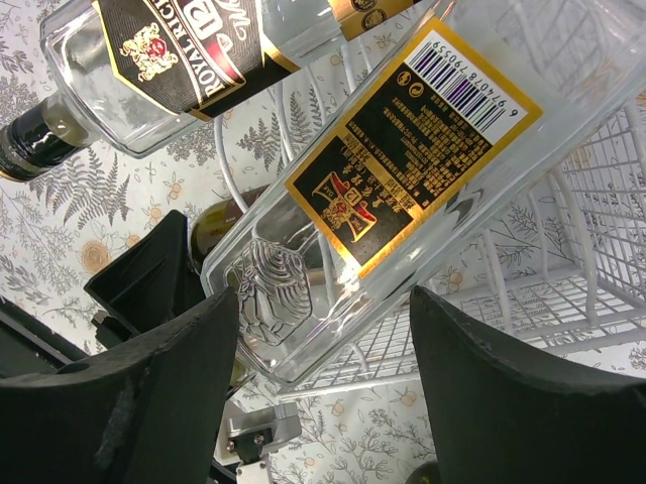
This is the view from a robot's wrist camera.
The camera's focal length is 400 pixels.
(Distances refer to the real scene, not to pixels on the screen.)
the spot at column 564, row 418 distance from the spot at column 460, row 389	0.042m
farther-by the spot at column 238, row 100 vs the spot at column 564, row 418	0.113m
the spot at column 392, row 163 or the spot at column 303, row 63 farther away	The spot at column 303, row 63
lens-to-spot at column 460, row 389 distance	0.093m
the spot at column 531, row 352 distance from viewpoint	0.084m
